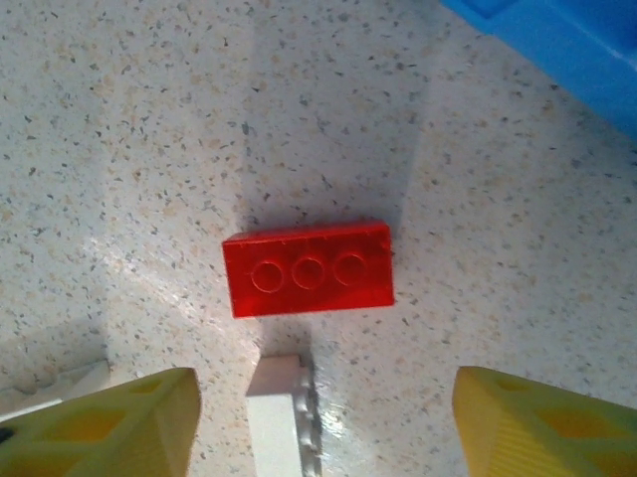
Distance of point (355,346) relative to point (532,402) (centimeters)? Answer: 11.3
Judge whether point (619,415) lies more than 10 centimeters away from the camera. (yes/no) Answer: No
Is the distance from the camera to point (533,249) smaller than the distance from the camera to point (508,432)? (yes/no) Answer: No
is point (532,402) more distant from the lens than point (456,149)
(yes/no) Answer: No
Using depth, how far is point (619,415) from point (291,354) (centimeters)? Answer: 13.4
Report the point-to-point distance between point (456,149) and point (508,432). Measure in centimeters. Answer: 11.9
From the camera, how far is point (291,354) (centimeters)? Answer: 18.1
